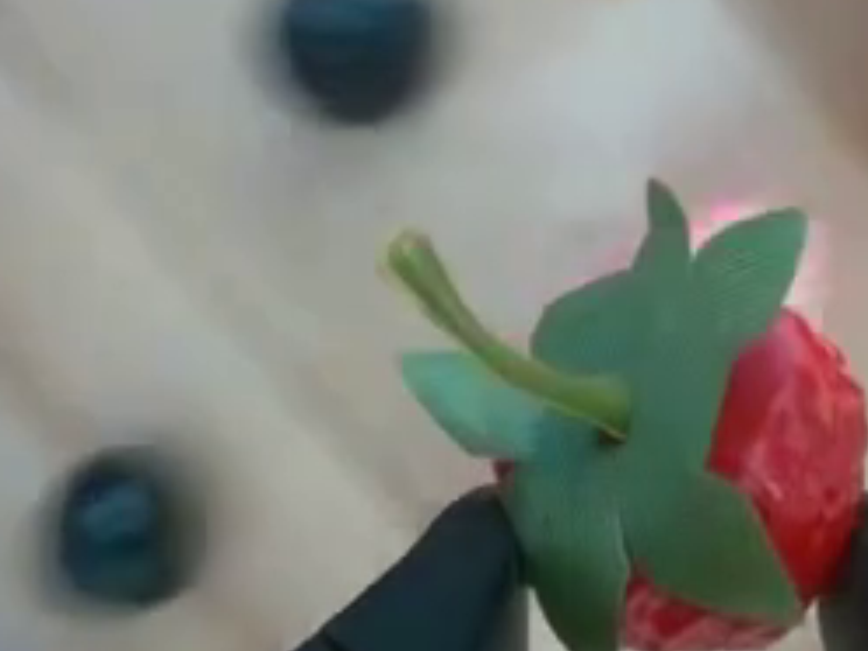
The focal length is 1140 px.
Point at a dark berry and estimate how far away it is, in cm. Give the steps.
Pixel: (355, 29)
Edge pixels: (278, 42), (435, 42)
Size in pixels = 435 − 278 = 157 px
Physical size ≈ 2.1 cm
Distance from the camera = focal length × physical size ÷ size in pixels = 1140 × 2.1 ÷ 157 = 15.2 cm
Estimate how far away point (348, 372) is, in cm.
17.7
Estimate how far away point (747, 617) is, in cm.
9.2
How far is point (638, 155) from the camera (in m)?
0.16
